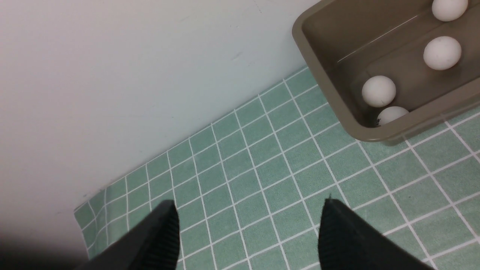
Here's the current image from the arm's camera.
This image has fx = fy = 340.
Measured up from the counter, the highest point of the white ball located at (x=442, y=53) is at 35 mm.
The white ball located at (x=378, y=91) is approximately 40 mm in width.
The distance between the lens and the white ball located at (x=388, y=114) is 411 mm.
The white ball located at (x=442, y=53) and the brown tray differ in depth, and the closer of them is the white ball.
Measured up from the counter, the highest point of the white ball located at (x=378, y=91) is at 33 mm.
